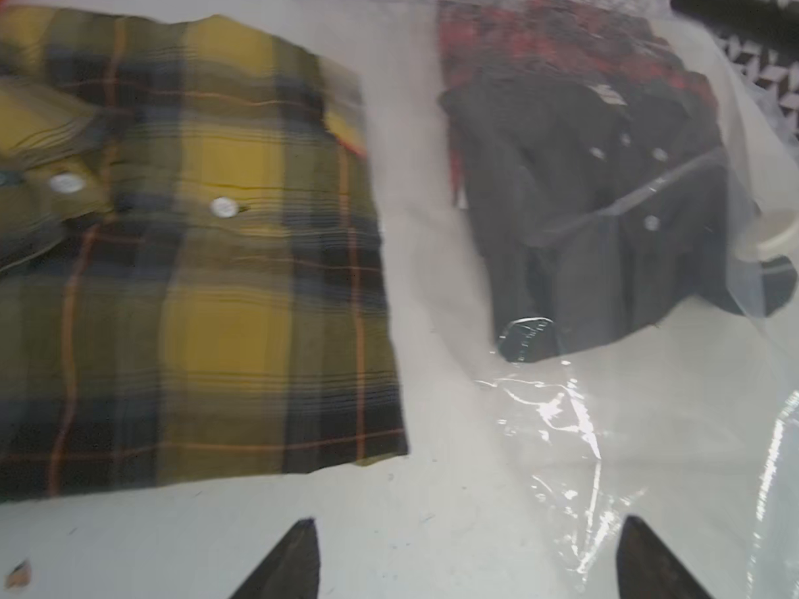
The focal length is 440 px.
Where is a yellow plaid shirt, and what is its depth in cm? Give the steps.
Position in the image: (120, 264)
Edges: (55, 7), (104, 492)
Apparent span = √((104 − 55)² + (492 − 7)²) = 487 px
Real span ≈ 29.2 cm
Distance = focal length × real span ÷ apparent span = 440 × 29.2 ÷ 487 = 26.4 cm
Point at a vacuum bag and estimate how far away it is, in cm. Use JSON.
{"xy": [666, 470], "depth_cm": 33.4}
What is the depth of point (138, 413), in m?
0.231
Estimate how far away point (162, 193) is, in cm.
27.0
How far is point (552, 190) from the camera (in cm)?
34.4
